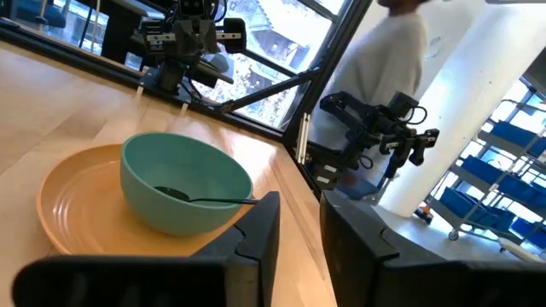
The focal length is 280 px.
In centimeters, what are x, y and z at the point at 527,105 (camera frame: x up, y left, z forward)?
(64.2, -315.7, 342.1)

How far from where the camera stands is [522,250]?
3.380 meters

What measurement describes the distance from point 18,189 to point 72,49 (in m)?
0.533

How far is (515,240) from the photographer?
136.37 inches

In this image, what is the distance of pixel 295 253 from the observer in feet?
1.306

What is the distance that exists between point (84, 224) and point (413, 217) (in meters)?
3.841

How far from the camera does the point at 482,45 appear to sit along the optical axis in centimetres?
282.7

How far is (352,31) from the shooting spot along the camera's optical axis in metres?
0.749

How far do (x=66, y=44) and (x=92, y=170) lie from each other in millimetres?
551

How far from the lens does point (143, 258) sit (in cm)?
3.5

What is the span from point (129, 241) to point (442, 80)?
144.71 inches

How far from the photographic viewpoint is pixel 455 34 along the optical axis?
3.158m

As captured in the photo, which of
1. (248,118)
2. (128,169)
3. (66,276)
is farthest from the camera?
(248,118)

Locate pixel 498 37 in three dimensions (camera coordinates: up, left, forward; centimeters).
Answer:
(118.8, -223.5, 273.6)

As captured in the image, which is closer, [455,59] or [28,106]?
[28,106]

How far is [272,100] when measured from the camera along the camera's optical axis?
88.6cm

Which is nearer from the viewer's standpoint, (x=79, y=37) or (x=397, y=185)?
(x=79, y=37)
